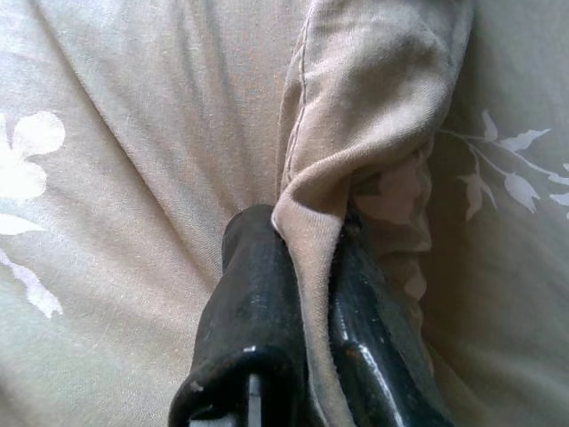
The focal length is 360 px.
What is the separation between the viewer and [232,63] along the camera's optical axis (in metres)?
0.10

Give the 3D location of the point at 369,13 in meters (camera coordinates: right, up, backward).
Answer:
(0.020, 0.045, -0.083)

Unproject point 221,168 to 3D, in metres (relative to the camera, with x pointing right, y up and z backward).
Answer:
(-0.019, 0.011, -0.103)

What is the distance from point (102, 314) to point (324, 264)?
0.07 m

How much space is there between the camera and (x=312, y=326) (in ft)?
0.19

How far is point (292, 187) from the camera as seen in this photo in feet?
0.22

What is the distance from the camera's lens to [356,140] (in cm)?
7.6

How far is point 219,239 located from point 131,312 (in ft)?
0.10

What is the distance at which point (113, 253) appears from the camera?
0.327 feet

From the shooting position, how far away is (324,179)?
0.221 feet

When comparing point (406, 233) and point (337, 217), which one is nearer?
point (337, 217)

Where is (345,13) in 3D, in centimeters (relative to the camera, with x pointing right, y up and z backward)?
(1.4, 4.6, -8.3)

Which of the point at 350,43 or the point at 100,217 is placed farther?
the point at 100,217

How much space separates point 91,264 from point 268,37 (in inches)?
3.28

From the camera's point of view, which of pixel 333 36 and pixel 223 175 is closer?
pixel 333 36

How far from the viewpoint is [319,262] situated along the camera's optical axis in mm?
59

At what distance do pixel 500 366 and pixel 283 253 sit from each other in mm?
121

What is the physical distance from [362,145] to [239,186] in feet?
0.14

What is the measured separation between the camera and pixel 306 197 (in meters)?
0.07

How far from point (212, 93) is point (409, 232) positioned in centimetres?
7.0

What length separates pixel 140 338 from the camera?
9.3 centimetres
